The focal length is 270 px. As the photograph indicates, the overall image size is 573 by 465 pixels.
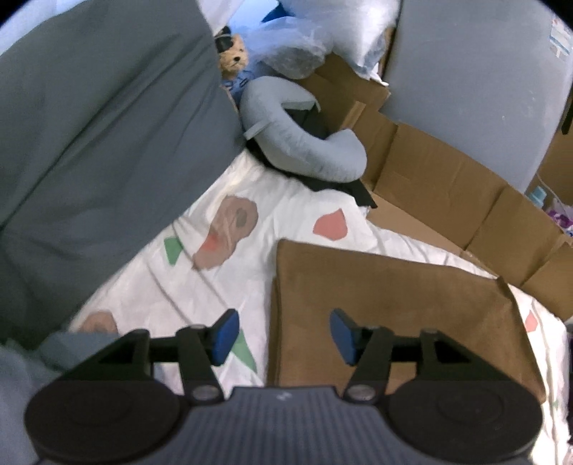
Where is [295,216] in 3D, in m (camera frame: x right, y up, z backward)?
(0.022, 0.064, -0.453)

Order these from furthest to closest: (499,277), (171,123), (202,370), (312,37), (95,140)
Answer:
(499,277)
(312,37)
(171,123)
(95,140)
(202,370)

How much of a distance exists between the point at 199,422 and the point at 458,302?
52.7 centimetres

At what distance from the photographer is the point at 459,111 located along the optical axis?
443mm

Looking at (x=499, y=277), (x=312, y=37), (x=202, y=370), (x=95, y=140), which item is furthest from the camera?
(x=499, y=277)

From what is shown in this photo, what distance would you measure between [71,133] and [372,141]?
24.38 inches

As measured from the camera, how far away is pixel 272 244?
17.22 inches

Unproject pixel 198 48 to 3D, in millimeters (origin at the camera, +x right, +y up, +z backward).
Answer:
(-139, 340, -327)

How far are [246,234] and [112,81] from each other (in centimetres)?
32.6

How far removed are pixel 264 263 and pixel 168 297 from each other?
0.160 metres

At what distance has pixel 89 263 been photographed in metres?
0.321

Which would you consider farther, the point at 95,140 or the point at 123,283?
the point at 123,283

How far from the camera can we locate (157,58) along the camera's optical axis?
27.5 centimetres

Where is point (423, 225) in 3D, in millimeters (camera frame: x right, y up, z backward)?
(366, 73, -620)

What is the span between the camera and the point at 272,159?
486 mm

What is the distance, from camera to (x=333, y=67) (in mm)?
495

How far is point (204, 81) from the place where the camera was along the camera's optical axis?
0.366 m

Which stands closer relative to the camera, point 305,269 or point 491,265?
point 305,269

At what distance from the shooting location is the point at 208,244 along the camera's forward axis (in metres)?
0.443

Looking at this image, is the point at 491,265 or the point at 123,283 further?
the point at 491,265

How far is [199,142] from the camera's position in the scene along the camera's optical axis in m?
0.397

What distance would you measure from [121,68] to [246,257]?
14.04 inches

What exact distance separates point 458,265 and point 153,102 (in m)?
0.670
